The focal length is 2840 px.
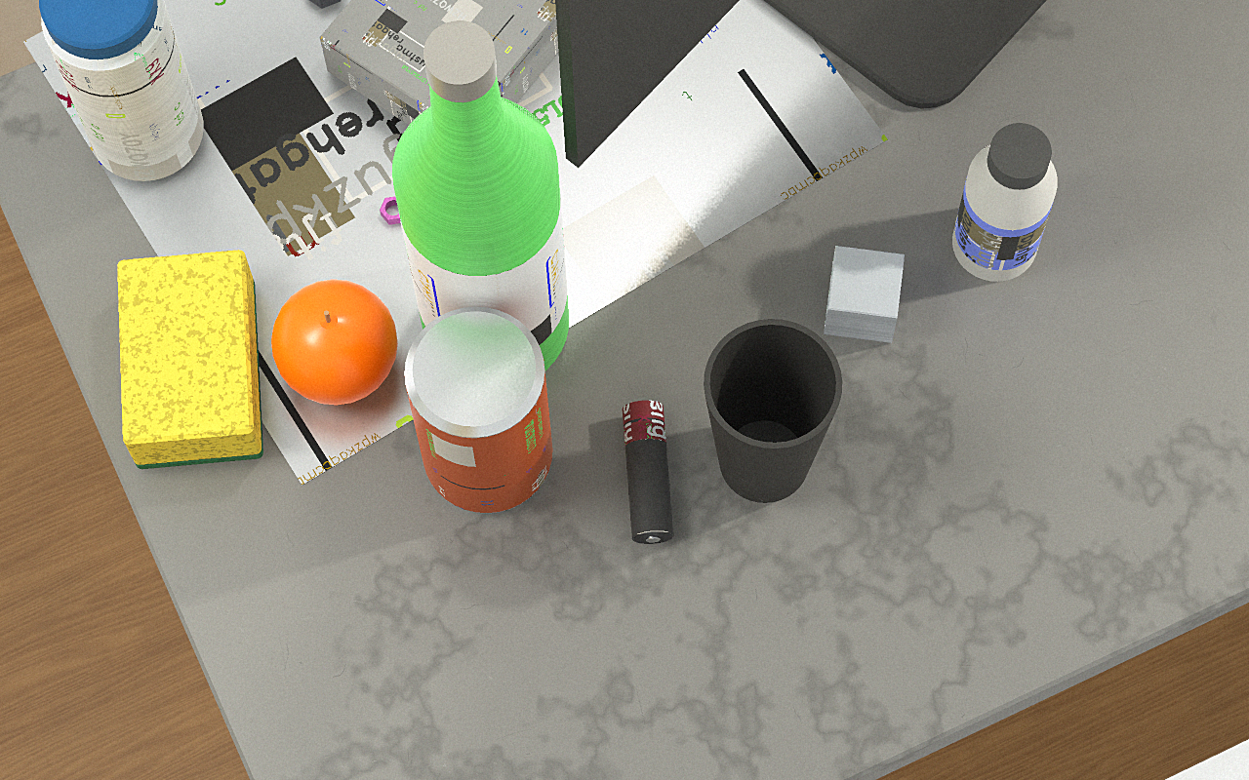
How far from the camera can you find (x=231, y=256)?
144.1cm

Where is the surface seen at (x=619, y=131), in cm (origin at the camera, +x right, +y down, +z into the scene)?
(-0.3, -13.8, 151.0)

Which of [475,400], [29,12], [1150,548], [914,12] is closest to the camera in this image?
[475,400]

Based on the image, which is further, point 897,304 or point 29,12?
point 29,12

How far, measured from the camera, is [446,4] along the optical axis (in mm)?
1491

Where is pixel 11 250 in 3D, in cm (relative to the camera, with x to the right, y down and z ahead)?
(-51.7, -11.8, 239.7)

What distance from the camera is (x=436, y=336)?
133.9 cm

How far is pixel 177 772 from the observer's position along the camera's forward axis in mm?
2238

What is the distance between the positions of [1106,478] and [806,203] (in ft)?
0.70

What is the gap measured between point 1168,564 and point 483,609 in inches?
13.53

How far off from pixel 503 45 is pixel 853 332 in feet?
0.78

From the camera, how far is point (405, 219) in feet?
4.27

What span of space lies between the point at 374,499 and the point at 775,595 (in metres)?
0.21

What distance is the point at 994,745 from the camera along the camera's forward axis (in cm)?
224.0

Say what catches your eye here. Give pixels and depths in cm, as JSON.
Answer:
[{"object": "sponge", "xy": [189, 360], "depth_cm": 142.2}, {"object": "bottle", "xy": [481, 195], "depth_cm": 126.3}]

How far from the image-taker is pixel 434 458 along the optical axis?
4.524ft

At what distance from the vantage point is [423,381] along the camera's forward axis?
1.33m

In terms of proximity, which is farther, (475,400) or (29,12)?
(29,12)
